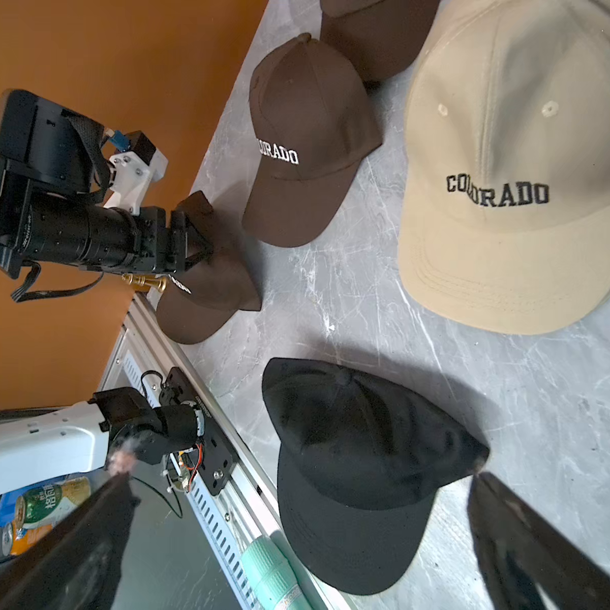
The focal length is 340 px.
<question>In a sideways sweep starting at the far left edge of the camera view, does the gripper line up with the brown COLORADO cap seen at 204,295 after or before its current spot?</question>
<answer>before</answer>
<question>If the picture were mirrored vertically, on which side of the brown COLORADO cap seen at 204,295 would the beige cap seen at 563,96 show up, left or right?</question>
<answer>right</answer>
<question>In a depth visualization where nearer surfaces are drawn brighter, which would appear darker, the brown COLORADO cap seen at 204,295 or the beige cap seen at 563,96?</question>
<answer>the brown COLORADO cap</answer>
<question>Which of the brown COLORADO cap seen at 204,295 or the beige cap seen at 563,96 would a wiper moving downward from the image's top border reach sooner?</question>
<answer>the beige cap</answer>
